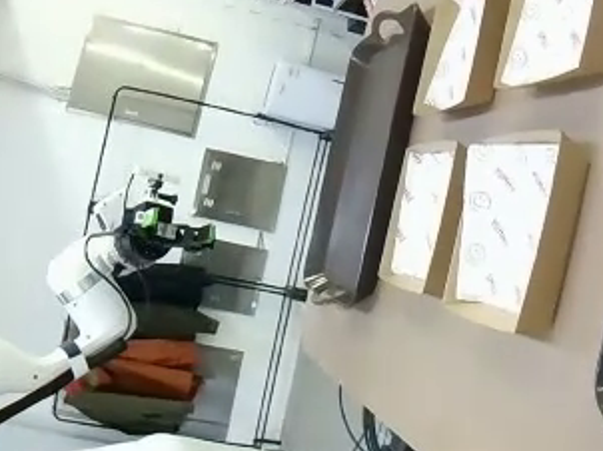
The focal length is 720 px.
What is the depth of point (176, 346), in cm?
402.3
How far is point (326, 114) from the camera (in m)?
4.30
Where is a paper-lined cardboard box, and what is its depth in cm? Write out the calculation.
Location: (526, 180)
Edge pixels: (500, 329), (531, 131)
Size in pixels = √((531 - 500)² + (329 - 131)²) = 200 px
Real size ≈ 15.1 cm
Depth = focal length × real size / size in pixels = 720 × 15.1 / 200 = 54.4 cm
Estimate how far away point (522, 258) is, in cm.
50.6
